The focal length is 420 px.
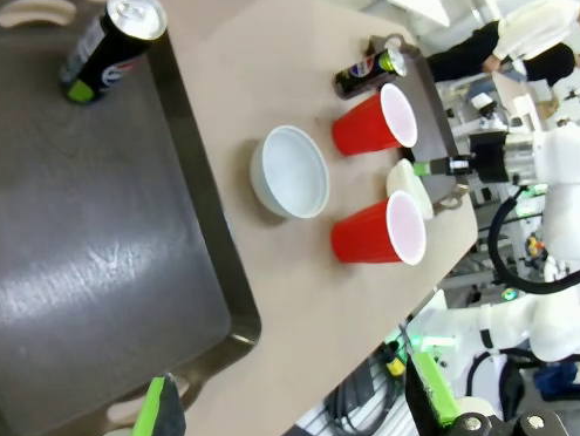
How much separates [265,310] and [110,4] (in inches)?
14.63

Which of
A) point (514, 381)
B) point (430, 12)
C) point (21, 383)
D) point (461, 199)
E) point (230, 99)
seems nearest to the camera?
point (21, 383)

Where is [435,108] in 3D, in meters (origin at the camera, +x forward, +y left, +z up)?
(0.985, -0.360, 0.268)

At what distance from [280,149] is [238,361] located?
0.882 ft

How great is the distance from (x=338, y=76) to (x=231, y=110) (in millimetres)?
254

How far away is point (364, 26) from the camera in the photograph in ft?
2.864

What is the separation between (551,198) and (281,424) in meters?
0.525

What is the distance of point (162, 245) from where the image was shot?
417mm

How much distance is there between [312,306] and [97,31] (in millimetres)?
424

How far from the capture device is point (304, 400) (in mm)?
511

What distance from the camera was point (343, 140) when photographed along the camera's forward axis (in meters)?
0.650

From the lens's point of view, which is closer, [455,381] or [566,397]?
[455,381]

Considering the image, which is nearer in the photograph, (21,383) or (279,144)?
(21,383)

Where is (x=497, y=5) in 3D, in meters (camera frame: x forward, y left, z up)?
(4.439, -2.641, 2.637)

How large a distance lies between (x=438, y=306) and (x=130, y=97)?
104.9 cm

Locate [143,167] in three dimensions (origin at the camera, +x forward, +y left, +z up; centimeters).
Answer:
(41.7, 15.0, 5.2)

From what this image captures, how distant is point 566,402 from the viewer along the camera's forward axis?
2.684 metres

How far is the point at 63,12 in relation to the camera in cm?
36.3

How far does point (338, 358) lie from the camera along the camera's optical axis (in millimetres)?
575

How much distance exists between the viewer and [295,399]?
0.505 m

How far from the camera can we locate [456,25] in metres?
4.705

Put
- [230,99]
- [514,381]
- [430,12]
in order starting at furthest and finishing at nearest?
[514,381]
[430,12]
[230,99]

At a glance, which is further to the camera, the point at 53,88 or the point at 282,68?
the point at 282,68
